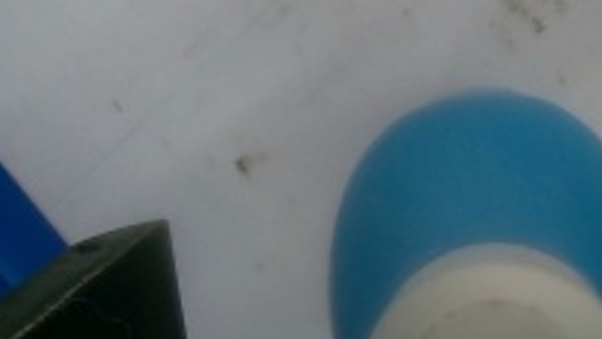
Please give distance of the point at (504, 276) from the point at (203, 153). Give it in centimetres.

21.9 cm.

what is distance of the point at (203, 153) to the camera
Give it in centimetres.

27.6 cm.

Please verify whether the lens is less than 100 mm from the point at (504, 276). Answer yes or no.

Yes.

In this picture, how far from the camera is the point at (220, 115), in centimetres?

27.3 cm.

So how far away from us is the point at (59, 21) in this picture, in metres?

0.287 m.

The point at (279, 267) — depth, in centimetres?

27.2 cm.

